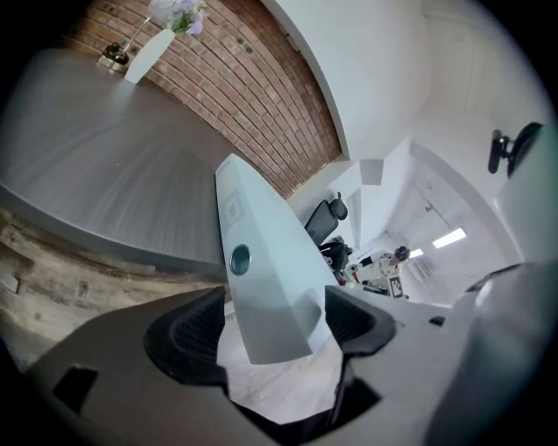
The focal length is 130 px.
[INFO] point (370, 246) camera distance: 4511 millimetres
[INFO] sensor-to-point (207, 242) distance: 137 millimetres
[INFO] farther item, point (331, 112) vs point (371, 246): point (371, 246)
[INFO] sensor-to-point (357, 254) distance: 4631 millimetres
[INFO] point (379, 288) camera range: 234 millimetres
